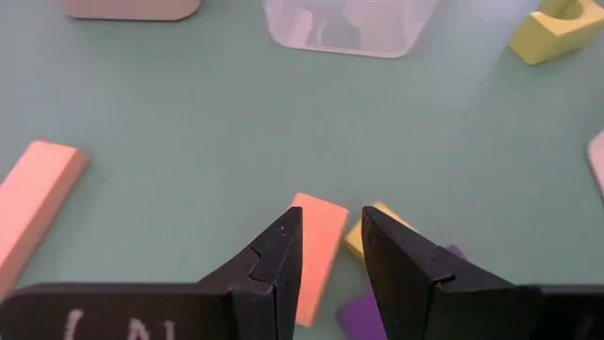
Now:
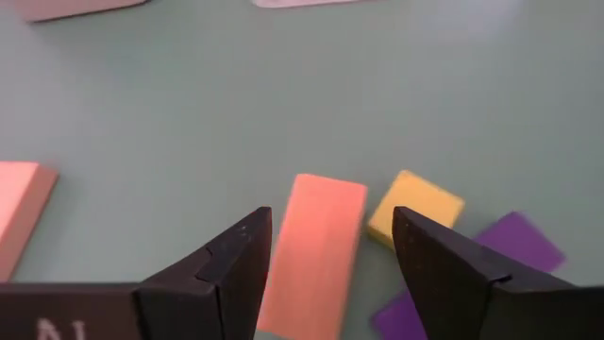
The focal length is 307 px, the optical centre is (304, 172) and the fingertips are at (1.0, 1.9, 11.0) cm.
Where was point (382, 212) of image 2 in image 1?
[356, 232]
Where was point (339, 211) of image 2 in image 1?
[325, 227]
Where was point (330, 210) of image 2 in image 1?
[319, 225]
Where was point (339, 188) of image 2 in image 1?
[327, 208]
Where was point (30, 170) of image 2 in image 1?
[69, 155]
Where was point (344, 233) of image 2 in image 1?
[328, 244]
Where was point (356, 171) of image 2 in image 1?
[339, 196]
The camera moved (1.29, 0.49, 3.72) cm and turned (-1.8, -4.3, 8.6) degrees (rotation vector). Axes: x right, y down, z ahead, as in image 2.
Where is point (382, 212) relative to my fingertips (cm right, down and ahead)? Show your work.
Same point in image 1: (356, 232)
Lens distortion: small
Corrected for the turn = (356, 232) rotated by (1.8, 4.3, -8.6) degrees = (387, 213)
Shift in x = 387 - 382 = 5 px, too small to triangulate
Estimated depth ≈ 12.7 cm
Right of the camera = (x - centre x) * depth / focal length = (382 - 304) * 12.7 / 307 = 3.2 cm
Down from the camera = (y - centre y) * depth / focal length = (212 - 172) * 12.7 / 307 = 1.7 cm
From the fingertips = (right, down, depth) - fingertips = (3.2, 1.7, 12.7) - (1.0, 1.9, 11.0) = (2.2, -0.2, 1.7) cm
Between the fingers? no
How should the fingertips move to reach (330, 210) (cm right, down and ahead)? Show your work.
Same point in image 1: (319, 225)
Lens distortion: small
Corrected for the turn = (319, 225) rotated by (1.8, 4.3, -8.6) degrees = (349, 211)
Shift in x = 349 - 330 = 19 px
Pixels from centre = 349 - 304 = 45 px
Depth = (focal length * move right - pixels from centre * move ahead) / shift = (307 * 1.29 - 45 * 3.72) / 19 = (396.03 - 167.4) / 19 = 228.63 / 19 = 12.0 cm
Right of the camera = (x - centre x) * depth / focal length = (330 - 304) * 12.0 / 307 = 1.0 cm
Down from the camera = (y - centre y) * depth / focal length = (210 - 172) * 12.0 / 307 = 1.5 cm
From the fingertips = (right, down, depth) - fingertips = (1.0, 1.5, 12.0) - (1.0, 1.9, 11.0) = (0.0, -0.4, 1.0) cm
Between the fingers? maybe
